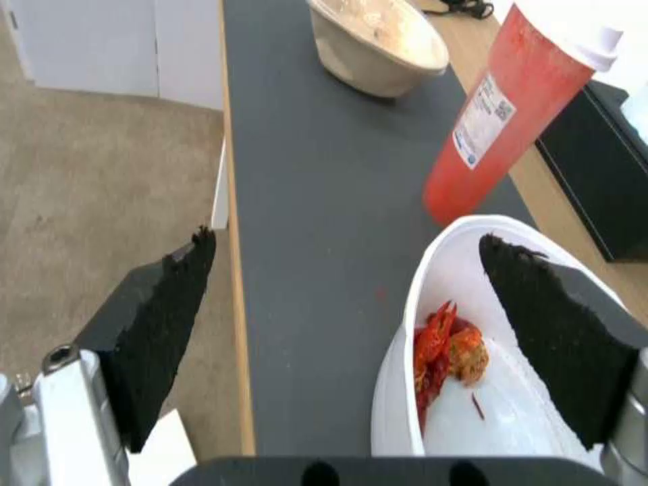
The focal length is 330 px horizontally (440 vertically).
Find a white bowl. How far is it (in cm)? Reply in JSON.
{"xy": [376, 63], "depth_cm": 39.0}
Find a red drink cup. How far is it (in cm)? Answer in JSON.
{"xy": [543, 58], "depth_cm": 24.5}
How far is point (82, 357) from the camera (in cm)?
6.7
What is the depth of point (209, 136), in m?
1.293
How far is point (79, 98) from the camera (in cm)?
120.1
